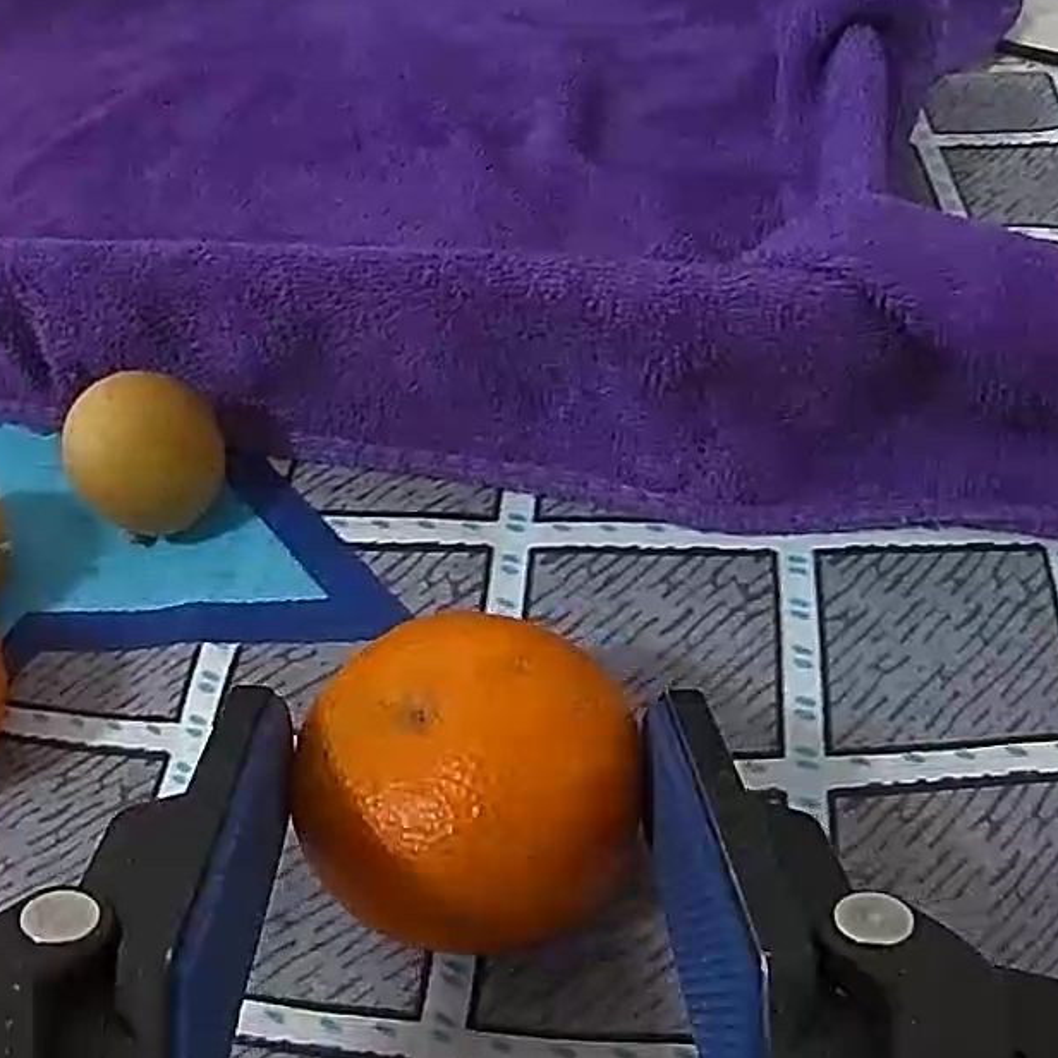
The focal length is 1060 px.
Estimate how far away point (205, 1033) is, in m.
0.072
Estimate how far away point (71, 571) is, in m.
0.169
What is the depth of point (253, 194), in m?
0.231
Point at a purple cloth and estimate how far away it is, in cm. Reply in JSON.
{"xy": [507, 181], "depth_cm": 21.5}
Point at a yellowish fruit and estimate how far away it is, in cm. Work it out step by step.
Pixel: (145, 452)
Endpoints: (104, 518), (184, 385)
Size in the image = sqrt((184 - 104)**2 + (518 - 385)**2) = 155 px
True size ~ 2.5 cm
Distance = focal length * true size / size in the image = 1060 * 2.5 / 155 = 17.1 cm
